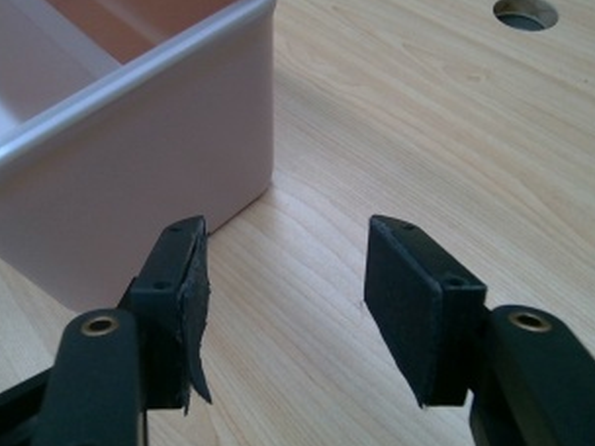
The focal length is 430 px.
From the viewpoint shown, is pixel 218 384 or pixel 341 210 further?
pixel 341 210

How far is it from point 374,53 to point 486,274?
0.635 ft

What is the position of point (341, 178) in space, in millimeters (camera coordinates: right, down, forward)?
(27, -28, 278)

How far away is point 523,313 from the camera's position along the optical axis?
2.89 inches

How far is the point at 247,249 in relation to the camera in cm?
24.9

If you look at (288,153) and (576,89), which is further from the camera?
(576,89)

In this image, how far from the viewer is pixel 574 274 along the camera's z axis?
24.8cm

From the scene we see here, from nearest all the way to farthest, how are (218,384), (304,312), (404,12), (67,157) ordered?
(67,157) < (218,384) < (304,312) < (404,12)

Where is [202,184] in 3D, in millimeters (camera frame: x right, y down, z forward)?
(-48, -19, 210)

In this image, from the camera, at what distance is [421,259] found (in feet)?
0.274

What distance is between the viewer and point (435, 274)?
0.078m

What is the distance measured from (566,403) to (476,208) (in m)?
0.227

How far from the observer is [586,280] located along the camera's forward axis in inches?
9.70

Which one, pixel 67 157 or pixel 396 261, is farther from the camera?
pixel 67 157

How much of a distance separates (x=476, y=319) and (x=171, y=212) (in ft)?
0.524

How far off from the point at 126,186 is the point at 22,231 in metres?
0.042

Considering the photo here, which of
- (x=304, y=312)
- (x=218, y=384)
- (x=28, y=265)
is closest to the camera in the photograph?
(x=28, y=265)

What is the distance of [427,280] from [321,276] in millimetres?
166

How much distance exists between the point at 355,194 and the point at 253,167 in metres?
0.071

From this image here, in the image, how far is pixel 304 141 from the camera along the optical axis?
294mm

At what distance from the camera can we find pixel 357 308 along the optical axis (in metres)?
0.234

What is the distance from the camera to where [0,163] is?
0.119 meters

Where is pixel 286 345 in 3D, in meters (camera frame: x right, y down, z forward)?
(-0.006, 0.063, 0.222)
